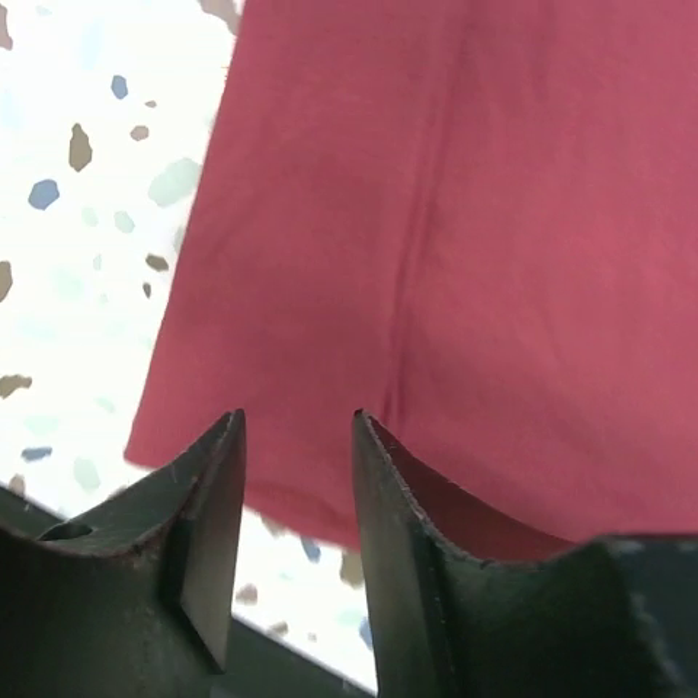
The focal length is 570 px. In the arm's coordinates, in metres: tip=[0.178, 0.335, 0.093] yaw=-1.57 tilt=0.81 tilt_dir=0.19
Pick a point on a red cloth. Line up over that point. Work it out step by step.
Red cloth: at (473, 221)
Where the gripper would land: (339, 385)
Error right in the picture ~ 0.051 m
Error up in the picture ~ 0.063 m
Picture right, in the arm's axes = (cos(yaw), sin(yaw)) = (cos(-1.57), sin(-1.57)) = (0.001, -1.000)
Picture up, in the arm's axes = (-sin(yaw), cos(yaw)) = (1.000, 0.001)
Move = error right * picture right + error up * picture up = 0.051 * (0.001, -1.000) + 0.063 * (1.000, 0.001) = (0.063, -0.051) m
Goal = tip + move = (0.178, 0.335) + (0.063, -0.051) = (0.241, 0.284) m
Distance to move = sqrt(0.063**2 + (-0.051)**2) = 0.081 m
Lined up to begin with (within 0.02 m)? 0.081 >= 0.02, so no
